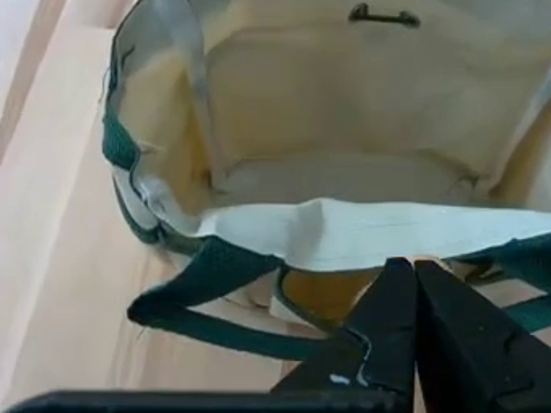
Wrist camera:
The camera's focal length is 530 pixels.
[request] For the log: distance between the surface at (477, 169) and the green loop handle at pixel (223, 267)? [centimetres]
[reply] 18.8 centimetres
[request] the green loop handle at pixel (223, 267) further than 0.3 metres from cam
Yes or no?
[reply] no
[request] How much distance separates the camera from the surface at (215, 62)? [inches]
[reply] 9.0 inches
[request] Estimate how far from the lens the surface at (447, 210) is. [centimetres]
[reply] 17.7 centimetres
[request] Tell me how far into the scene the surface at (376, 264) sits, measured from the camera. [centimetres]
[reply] 17.1 centimetres
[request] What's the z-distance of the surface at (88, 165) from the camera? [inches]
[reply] 13.2 inches
